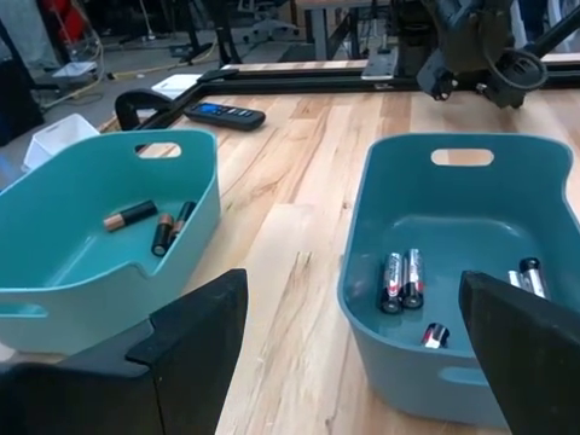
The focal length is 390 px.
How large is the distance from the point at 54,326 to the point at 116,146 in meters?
0.205

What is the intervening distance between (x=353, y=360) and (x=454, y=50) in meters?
0.355

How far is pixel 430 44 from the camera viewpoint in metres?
0.583

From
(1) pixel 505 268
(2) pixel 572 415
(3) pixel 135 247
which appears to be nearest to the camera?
(2) pixel 572 415

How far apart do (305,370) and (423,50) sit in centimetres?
53.5

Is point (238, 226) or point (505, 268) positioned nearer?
point (505, 268)

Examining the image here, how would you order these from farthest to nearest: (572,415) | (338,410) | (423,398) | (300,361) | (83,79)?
(83,79) > (300,361) > (338,410) > (423,398) > (572,415)

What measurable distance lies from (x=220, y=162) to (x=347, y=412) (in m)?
0.349

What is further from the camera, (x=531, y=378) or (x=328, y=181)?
(x=328, y=181)

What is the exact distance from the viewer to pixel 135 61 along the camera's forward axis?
4277mm

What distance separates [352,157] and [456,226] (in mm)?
170

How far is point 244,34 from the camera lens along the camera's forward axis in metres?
4.596

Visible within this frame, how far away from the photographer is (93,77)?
4.008 meters

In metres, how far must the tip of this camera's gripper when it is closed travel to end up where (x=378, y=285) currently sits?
0.185

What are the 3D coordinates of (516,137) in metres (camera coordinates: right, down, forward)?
(0.173, -0.062, 0.286)

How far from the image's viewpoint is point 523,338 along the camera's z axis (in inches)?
2.95

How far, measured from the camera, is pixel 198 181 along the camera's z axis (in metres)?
0.393

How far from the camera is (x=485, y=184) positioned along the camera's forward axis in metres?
0.310

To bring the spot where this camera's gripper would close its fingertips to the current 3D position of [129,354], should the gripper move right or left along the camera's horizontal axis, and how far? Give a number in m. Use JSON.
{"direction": "left", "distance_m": 0.044}

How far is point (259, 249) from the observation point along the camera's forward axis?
34.5cm

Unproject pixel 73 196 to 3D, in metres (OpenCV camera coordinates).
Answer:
(-0.199, -0.019, 0.374)

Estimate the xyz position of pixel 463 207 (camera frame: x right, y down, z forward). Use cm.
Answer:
(14.9, -0.9, 32.5)

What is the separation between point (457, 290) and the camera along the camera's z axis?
0.892 ft

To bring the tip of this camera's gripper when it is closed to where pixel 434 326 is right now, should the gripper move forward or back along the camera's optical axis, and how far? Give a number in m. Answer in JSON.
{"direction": "forward", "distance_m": 0.128}

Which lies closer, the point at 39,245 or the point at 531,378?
the point at 531,378

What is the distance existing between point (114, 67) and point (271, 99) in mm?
4189

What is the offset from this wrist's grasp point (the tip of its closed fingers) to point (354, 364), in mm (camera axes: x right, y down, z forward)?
(22, 72, 133)
